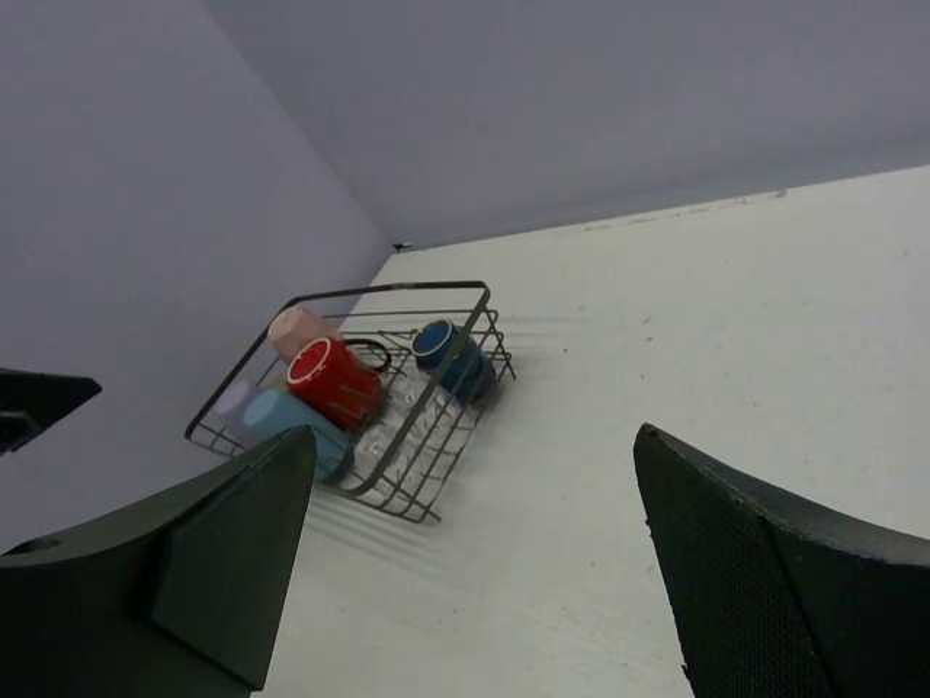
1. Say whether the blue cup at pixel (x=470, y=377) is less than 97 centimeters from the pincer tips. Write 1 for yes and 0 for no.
1
